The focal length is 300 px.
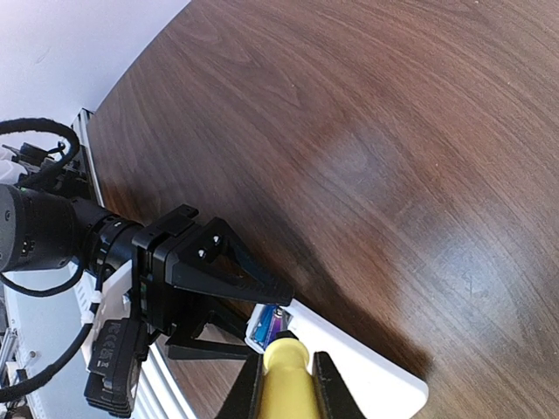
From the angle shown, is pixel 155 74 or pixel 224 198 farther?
pixel 155 74

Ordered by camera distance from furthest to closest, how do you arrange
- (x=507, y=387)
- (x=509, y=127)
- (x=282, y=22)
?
(x=282, y=22)
(x=509, y=127)
(x=507, y=387)

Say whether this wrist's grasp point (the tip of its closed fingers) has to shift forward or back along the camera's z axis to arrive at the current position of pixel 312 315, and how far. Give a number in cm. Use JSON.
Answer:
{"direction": "forward", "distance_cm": 8.7}

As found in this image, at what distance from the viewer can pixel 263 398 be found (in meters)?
0.065

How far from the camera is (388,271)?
19.9 centimetres

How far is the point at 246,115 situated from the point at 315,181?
10.6cm

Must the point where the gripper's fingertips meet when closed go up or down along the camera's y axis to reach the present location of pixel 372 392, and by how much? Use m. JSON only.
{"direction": "down", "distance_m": 0.060}

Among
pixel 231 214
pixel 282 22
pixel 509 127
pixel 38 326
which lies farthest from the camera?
pixel 38 326

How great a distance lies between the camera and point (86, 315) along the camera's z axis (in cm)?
12.3

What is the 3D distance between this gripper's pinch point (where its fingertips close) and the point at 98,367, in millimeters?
96

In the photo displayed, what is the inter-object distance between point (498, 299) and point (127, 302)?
0.831ft

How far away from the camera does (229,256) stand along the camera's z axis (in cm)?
20.6

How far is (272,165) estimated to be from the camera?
0.852 feet

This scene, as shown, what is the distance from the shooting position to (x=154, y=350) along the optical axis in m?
0.271

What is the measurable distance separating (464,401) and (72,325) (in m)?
0.495

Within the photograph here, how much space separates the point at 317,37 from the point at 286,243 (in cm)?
21.2

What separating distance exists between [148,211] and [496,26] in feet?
1.375

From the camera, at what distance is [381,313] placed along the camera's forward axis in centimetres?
19.4

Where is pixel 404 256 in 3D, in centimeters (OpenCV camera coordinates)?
(8.6, 3.4, 19.6)

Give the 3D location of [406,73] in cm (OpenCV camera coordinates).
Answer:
(10.7, -11.6, 22.5)

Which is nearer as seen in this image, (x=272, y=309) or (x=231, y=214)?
(x=272, y=309)

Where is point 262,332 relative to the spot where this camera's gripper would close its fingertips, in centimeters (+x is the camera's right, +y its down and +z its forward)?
(-1.7, 3.2, 10.3)

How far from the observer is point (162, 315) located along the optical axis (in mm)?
177

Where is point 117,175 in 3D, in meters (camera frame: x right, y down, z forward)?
(-0.231, -0.044, 0.366)

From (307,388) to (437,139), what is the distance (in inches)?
7.94

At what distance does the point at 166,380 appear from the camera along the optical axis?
0.257 m

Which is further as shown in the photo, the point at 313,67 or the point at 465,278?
the point at 313,67
